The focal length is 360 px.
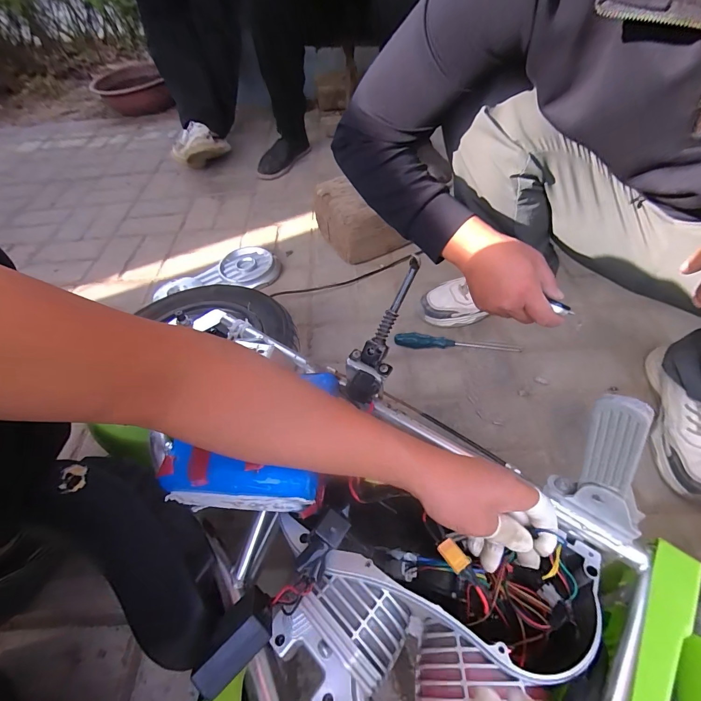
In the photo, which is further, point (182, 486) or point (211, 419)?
point (182, 486)

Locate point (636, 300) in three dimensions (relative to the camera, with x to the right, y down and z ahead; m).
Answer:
(0.586, -0.103, 0.729)

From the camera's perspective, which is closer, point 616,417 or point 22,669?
point 616,417

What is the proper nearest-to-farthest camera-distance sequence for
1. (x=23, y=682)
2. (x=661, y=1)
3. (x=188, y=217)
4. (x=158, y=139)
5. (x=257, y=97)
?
(x=661, y=1) < (x=23, y=682) < (x=188, y=217) < (x=257, y=97) < (x=158, y=139)

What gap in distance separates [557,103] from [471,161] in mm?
115

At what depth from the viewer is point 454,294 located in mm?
716

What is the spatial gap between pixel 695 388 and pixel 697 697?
1.274ft

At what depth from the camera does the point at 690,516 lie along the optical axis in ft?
1.636

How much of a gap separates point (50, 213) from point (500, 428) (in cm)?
144.8

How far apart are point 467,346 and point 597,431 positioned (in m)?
0.425

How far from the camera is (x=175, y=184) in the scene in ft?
3.988

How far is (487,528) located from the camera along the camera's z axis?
286 mm

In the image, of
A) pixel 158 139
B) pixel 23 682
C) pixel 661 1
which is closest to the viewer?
pixel 661 1

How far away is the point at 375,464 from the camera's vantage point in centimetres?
29.4

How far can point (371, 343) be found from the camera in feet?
1.355

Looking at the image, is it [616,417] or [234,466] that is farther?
[234,466]

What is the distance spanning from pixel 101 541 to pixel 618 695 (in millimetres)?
444

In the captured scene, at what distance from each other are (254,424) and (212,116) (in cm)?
133.0

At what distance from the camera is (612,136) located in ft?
1.143

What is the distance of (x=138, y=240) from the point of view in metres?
1.016

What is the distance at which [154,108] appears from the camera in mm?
1592

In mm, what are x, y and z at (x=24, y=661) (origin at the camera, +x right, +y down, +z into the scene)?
(-409, 391, 447)

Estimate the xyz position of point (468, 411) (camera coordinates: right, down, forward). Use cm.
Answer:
(20.4, 10.6, 61.3)
